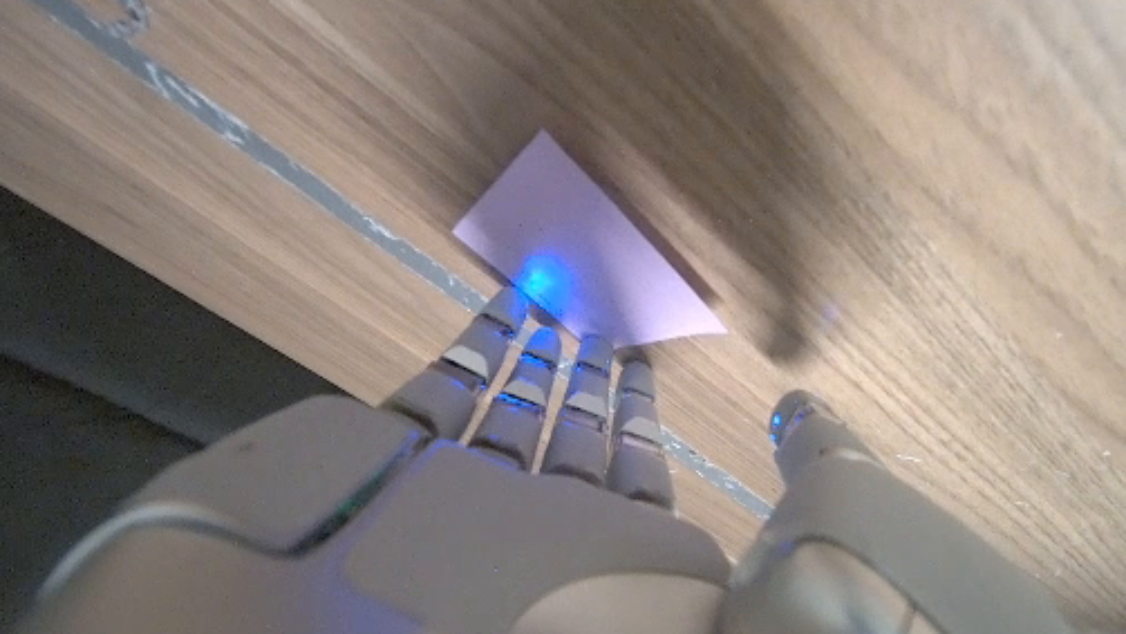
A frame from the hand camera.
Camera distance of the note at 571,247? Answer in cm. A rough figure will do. 13 centimetres
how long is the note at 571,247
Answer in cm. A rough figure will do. 6 centimetres
